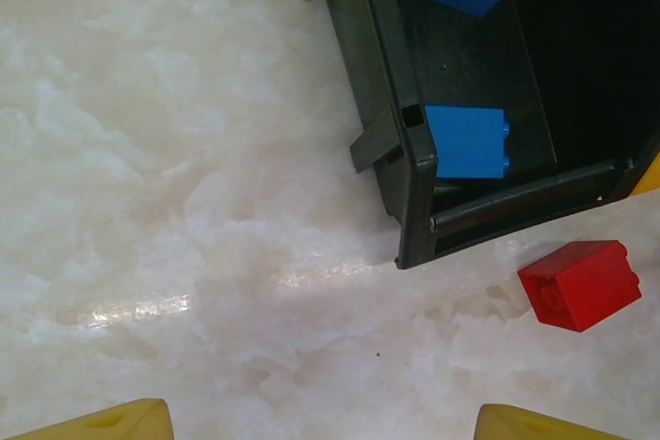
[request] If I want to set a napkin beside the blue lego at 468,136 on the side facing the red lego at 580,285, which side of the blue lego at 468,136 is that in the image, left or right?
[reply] right
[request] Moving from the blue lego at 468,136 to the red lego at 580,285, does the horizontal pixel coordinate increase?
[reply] yes
